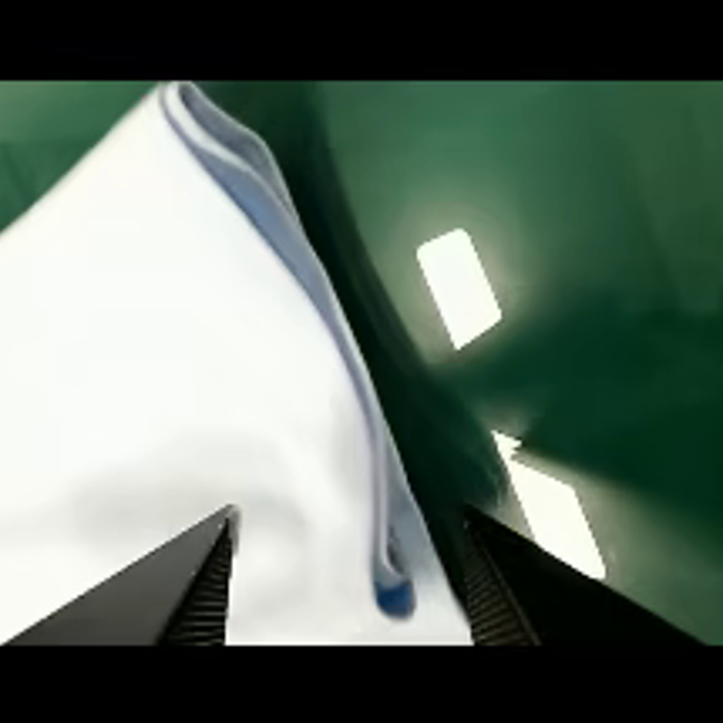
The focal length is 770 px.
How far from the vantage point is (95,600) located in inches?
4.53

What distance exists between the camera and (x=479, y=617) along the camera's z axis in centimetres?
14.7

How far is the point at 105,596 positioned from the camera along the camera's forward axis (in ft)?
0.381

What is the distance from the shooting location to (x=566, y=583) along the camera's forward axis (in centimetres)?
12.3

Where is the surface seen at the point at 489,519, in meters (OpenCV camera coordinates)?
(0.026, 0.032, 0.155)

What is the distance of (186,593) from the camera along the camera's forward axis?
4.90 inches

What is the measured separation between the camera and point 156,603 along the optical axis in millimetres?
115

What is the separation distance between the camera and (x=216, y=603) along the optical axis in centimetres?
14.6

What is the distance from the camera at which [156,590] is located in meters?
0.120

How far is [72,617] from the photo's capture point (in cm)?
10.9
